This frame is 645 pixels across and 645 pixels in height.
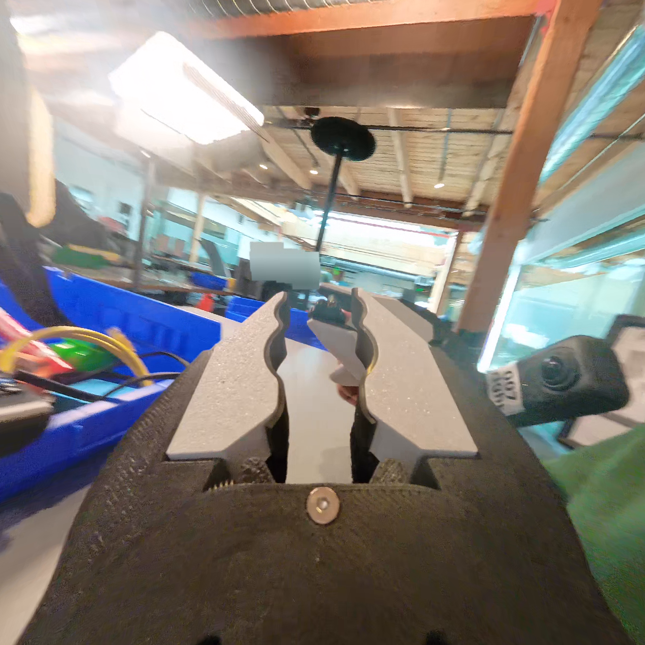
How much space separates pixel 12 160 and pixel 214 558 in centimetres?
65.9

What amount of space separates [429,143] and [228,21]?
2.914 metres

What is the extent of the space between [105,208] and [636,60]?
22.087 ft

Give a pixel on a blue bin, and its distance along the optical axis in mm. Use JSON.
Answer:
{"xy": [115, 314], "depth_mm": 343}

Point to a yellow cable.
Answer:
[70, 335]

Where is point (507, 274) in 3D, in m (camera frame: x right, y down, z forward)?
(1.044, -0.270, 1.528)

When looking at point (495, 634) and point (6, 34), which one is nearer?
point (495, 634)

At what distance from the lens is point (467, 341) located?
117.9 cm

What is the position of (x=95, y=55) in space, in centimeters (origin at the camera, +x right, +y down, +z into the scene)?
(-257.7, -302.7, 306.9)

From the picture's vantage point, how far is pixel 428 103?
1876 millimetres

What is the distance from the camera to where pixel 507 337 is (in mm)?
4717

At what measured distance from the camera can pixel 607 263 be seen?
3187 millimetres

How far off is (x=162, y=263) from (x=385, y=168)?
4331 millimetres

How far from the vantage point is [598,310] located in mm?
3065

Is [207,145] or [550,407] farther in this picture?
[207,145]

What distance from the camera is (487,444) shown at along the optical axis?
0.064m

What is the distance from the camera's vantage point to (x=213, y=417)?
2.80 inches

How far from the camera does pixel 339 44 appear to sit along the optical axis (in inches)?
79.57

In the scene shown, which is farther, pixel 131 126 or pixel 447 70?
pixel 447 70
